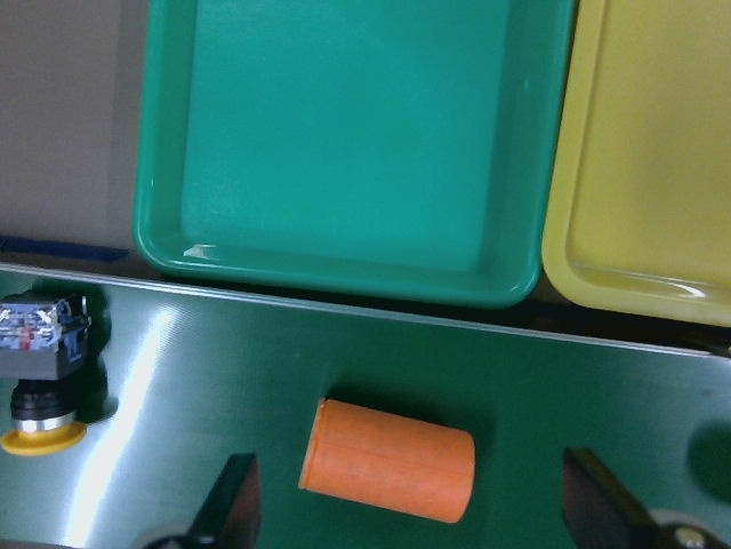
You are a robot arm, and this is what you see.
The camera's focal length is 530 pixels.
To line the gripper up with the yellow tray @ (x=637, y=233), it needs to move 0.166 metres right.
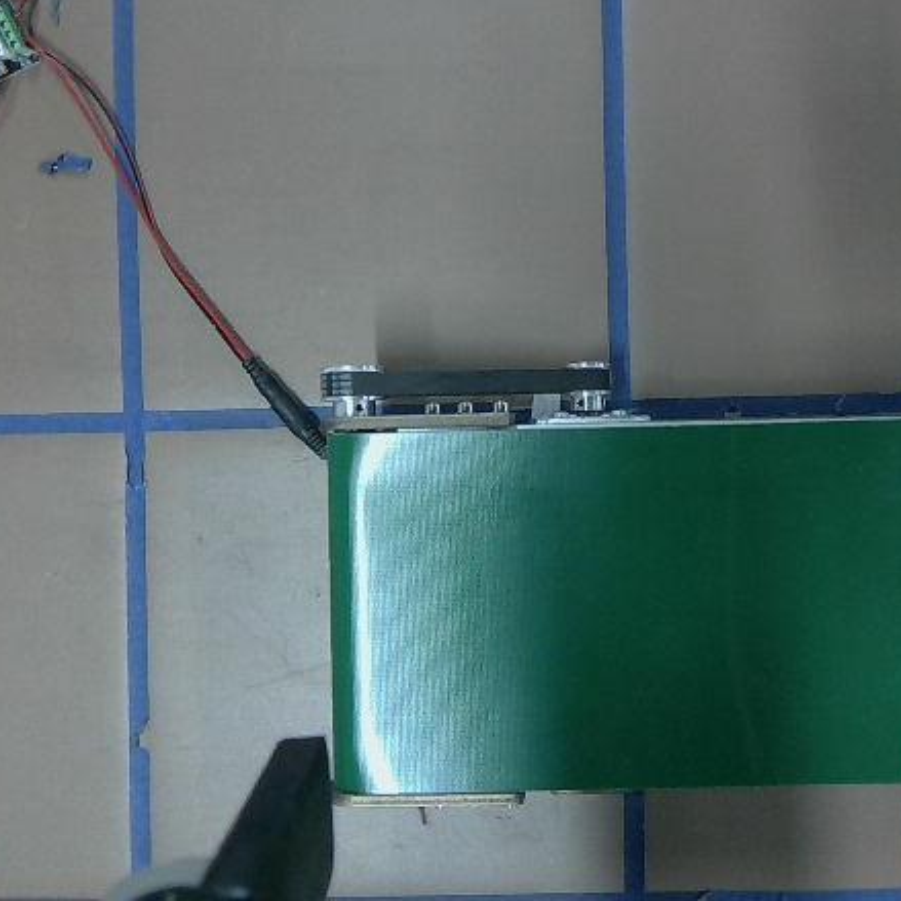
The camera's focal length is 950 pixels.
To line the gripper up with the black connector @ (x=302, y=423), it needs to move 0.129 metres left.
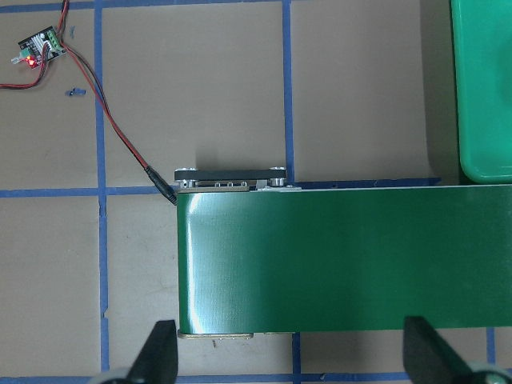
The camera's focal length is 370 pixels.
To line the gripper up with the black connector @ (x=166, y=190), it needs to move 0.130 metres left.
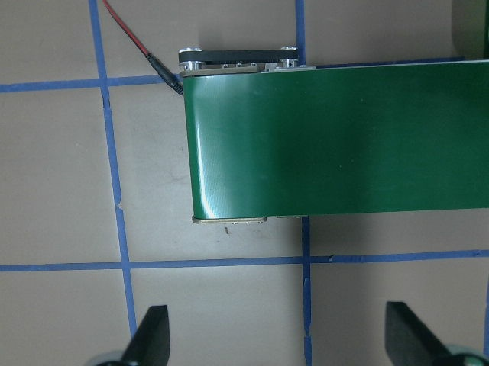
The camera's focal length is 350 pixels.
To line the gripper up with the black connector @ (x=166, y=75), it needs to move 0.109 metres left.
